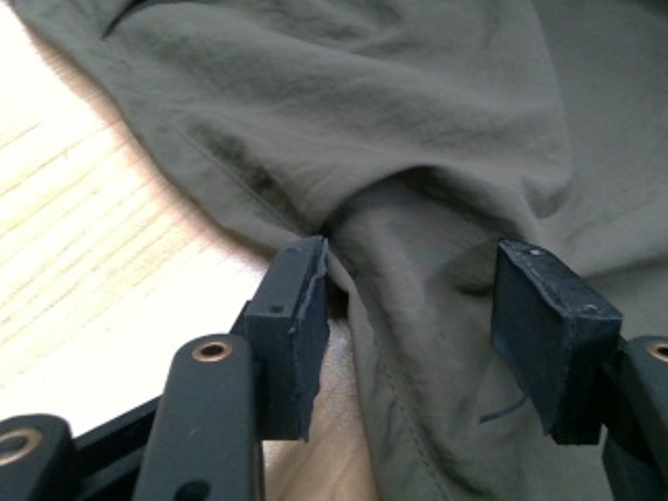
The spot at (460, 464) and the spot at (236, 122): which one is nearer to the camera? the spot at (460, 464)
The spot at (514, 228) and the spot at (74, 234): which one is nearer to the camera? the spot at (514, 228)
From where this photo was taken, how far away is the spot at (299, 84)? Round it. 12 centimeters
How far apart, point to point, are the spot at (514, 228) and the spot at (7, 249)? Round it. 12 centimeters
Q: distance between the spot at (529, 151) and the spot at (74, 234)? Round it. 12 centimeters
How far away does the spot at (529, 151) sit from the point where this was shot? Round it. 12 centimeters
Say how far the spot at (460, 464) is from the spot at (236, 122). Round it. 9 centimeters
